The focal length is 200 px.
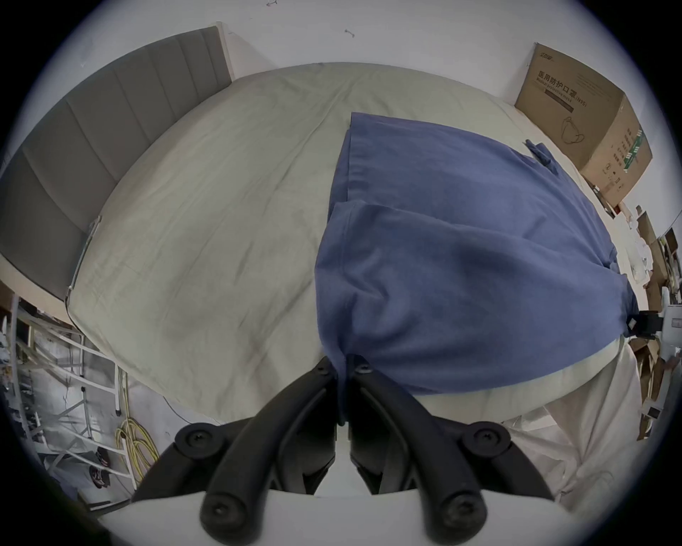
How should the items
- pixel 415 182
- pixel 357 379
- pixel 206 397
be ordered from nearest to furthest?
pixel 357 379 < pixel 206 397 < pixel 415 182

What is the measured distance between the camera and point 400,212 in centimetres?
15.9

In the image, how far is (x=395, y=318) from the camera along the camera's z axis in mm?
125

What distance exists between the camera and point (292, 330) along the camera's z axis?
12.7 cm

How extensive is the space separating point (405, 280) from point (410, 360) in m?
0.054

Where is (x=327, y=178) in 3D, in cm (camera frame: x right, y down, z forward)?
(-1.4, -9.7, 18.9)

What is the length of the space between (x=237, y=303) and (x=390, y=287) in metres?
0.111

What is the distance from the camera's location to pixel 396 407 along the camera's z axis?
61mm

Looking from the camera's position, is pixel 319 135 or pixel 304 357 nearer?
pixel 304 357

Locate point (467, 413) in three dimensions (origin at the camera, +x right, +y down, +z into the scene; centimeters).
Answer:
(9.0, 10.0, 10.3)

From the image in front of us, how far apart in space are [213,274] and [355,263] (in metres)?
0.115

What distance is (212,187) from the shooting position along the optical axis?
19.5 cm

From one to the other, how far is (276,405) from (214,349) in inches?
3.56

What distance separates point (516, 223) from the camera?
162mm

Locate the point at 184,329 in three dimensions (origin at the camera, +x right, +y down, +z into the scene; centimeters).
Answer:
(-12.6, 4.5, 12.6)

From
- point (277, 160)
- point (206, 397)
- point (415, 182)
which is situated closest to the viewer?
point (206, 397)

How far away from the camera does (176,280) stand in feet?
0.475

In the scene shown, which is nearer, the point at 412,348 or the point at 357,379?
the point at 357,379

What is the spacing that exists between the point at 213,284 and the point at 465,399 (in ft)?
0.692

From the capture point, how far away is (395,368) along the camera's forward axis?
11.8 centimetres

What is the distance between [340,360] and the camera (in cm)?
9.9

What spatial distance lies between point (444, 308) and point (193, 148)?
0.440 metres
